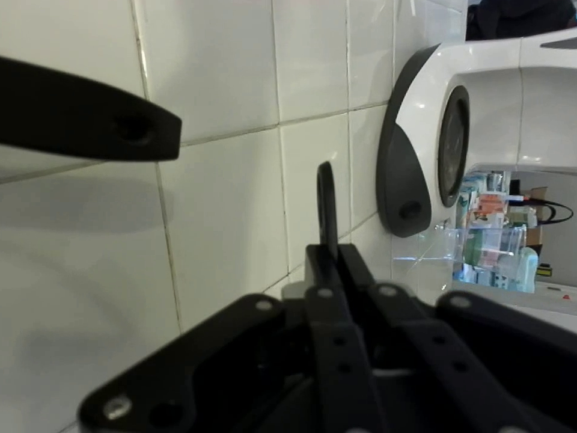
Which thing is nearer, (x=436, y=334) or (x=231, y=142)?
(x=436, y=334)

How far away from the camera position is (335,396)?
79mm

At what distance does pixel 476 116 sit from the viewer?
1.851ft

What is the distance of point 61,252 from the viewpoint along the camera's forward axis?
178 millimetres

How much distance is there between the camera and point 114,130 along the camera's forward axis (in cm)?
12.3

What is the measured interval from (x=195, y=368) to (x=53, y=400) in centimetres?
13.0

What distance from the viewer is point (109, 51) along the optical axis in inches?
7.37

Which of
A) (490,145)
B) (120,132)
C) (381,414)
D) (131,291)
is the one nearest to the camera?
(381,414)

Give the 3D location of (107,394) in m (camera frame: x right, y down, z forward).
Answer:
(-0.036, 0.036, 0.085)

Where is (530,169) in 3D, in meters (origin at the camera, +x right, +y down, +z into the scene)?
(0.290, -0.056, 0.556)

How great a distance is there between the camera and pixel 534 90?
19.96 inches

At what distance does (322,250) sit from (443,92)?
40.0cm

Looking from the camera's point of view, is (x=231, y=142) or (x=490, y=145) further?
(x=490, y=145)

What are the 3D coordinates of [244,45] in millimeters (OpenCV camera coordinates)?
(-26, -103, 264)

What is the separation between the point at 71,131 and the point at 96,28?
0.307 feet

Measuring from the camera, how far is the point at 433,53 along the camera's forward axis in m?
0.508

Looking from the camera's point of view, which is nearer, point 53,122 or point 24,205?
point 53,122

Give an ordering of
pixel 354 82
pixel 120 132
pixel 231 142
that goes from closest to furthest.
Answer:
pixel 120 132 → pixel 231 142 → pixel 354 82

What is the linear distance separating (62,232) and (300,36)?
0.715 ft

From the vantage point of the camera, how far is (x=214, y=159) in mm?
251

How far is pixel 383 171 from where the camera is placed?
463mm

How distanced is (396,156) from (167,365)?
40.1 cm

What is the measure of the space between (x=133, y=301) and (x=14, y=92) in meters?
0.135
